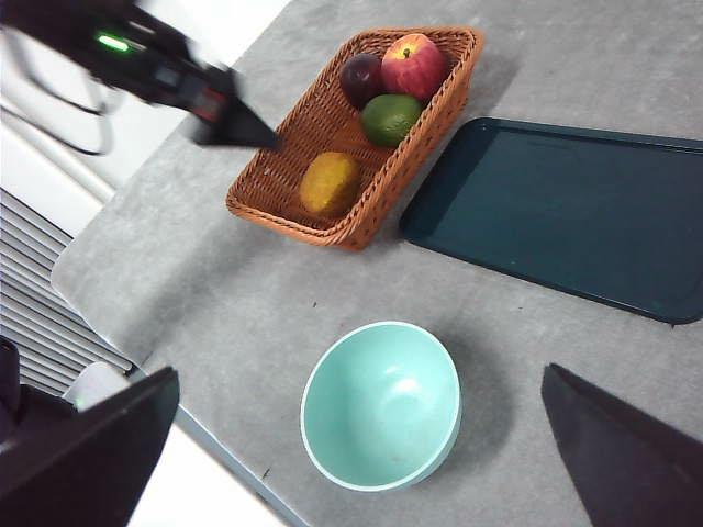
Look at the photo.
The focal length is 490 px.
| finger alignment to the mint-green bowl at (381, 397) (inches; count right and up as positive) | (+0.7, -6.8) |
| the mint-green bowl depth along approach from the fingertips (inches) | 8.9 |
